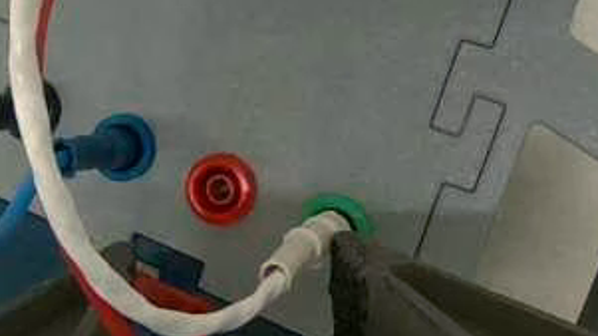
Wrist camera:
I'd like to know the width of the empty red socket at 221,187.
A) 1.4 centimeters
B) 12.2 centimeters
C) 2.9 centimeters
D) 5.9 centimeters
A
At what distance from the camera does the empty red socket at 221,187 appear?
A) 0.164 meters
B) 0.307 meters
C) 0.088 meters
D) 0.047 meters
A
